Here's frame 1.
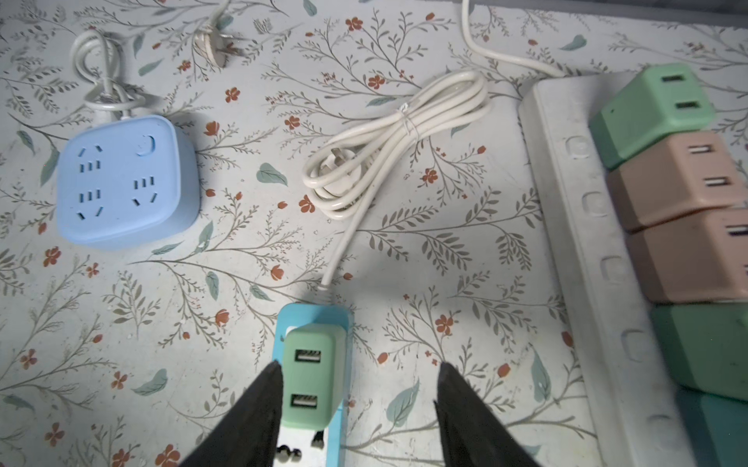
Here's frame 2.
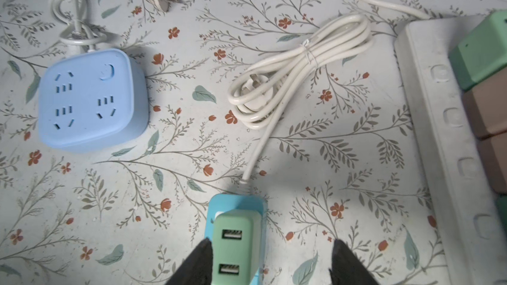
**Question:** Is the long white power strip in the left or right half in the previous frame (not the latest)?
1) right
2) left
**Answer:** 1)

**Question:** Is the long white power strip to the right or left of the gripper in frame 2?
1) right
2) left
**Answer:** 1)

